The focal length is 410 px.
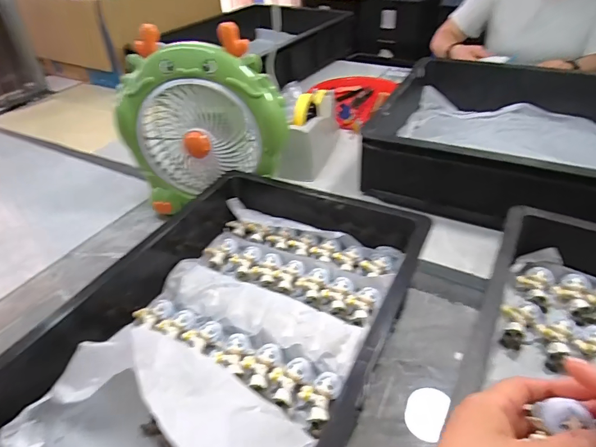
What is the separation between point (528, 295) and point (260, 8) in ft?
4.037

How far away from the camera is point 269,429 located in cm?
33.1

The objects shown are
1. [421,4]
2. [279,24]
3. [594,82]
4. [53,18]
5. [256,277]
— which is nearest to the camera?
[256,277]

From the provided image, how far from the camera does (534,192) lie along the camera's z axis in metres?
0.582

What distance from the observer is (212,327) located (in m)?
0.454

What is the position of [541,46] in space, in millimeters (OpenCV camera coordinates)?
(671, -486, 1120)

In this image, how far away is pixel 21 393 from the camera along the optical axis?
357mm

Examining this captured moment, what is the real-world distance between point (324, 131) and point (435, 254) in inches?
12.57

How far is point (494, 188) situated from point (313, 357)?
38.6 cm

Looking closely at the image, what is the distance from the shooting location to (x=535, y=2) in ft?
3.532

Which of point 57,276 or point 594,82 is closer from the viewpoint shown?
point 57,276

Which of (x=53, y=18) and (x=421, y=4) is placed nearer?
(x=53, y=18)

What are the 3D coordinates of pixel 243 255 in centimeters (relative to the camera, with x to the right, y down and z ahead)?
(-7.4, 4.3, 54.8)

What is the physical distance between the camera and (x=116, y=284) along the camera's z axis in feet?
1.632

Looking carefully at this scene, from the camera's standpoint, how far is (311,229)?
1.899ft

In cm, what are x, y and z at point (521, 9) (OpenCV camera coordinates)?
(60.3, -57.8, 110.1)

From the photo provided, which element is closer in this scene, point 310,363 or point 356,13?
point 310,363

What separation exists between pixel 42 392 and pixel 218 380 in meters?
0.163

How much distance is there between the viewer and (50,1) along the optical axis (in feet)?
3.426

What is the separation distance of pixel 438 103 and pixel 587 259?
0.438 m

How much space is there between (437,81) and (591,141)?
30.7cm

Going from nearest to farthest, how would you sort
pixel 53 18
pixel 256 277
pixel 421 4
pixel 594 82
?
pixel 256 277 → pixel 594 82 → pixel 53 18 → pixel 421 4

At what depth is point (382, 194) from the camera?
0.696 metres
